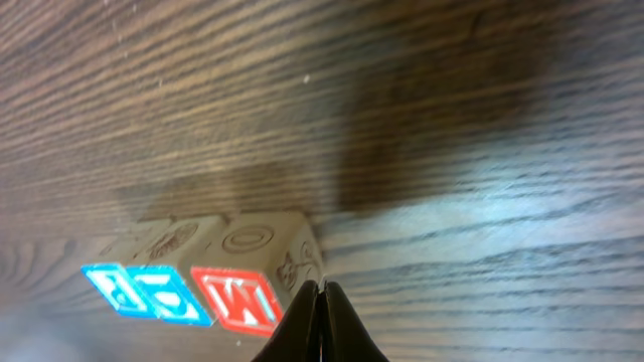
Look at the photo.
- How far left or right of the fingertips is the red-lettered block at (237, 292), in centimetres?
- 2.5 centimetres to the left to line up with the red-lettered block at (237, 292).
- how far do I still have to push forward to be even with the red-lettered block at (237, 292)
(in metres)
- 0.007 metres.
